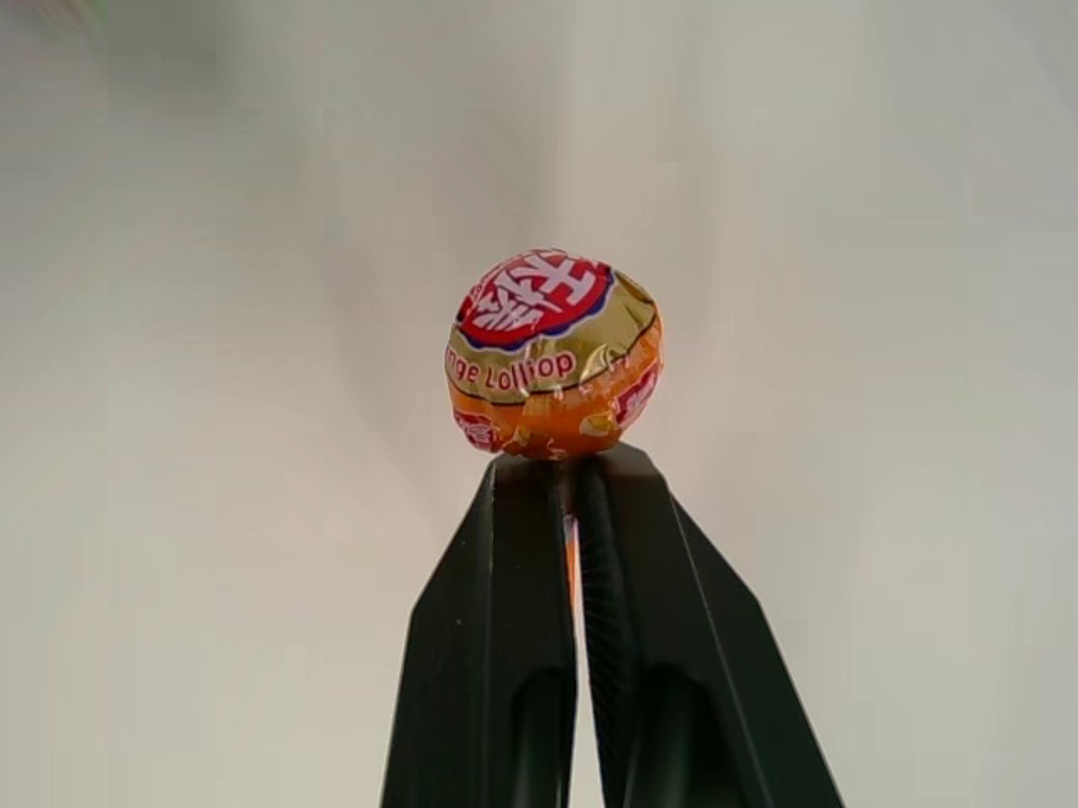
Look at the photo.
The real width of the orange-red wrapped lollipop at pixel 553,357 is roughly 2.7 cm.
